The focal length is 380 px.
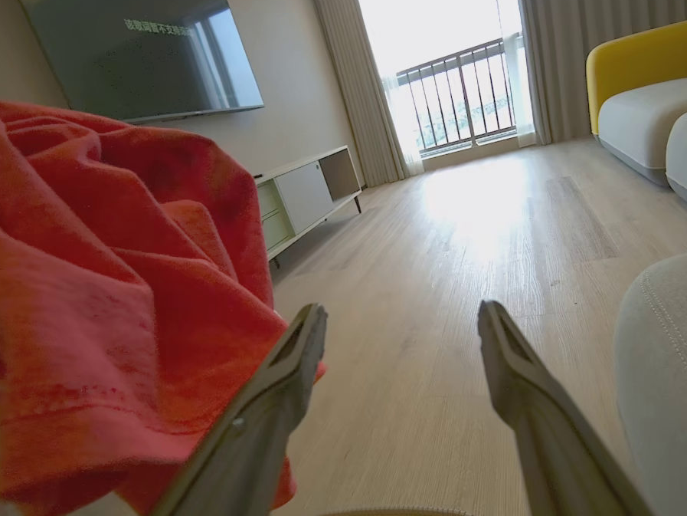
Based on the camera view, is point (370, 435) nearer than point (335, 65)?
Yes

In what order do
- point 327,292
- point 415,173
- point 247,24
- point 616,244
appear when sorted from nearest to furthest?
1. point 616,244
2. point 327,292
3. point 247,24
4. point 415,173

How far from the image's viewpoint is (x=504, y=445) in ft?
2.169

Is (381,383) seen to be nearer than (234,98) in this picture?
Yes

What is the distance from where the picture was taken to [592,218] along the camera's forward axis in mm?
1391

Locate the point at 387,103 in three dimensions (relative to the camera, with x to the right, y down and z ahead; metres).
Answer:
(0.411, -1.419, 3.478)

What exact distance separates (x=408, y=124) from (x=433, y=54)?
649mm

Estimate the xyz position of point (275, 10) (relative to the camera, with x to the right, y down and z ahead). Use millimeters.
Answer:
(-501, -1833, 2868)

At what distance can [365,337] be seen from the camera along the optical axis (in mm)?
1175

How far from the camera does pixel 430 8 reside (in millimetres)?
3193

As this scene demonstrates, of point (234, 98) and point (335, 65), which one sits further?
point (335, 65)

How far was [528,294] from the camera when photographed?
3.542ft

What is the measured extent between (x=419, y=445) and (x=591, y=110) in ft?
8.514

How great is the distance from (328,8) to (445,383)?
139.97 inches

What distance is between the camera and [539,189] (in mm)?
1958

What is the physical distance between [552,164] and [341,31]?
2222 millimetres

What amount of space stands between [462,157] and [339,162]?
5.123ft

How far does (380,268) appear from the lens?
1.664m

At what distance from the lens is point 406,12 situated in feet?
10.766

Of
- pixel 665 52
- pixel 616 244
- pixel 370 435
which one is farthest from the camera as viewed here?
pixel 665 52

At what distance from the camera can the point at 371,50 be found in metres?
3.344

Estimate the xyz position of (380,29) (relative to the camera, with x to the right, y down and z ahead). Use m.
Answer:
(0.332, -2.072, 3.404)

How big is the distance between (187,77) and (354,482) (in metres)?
1.935
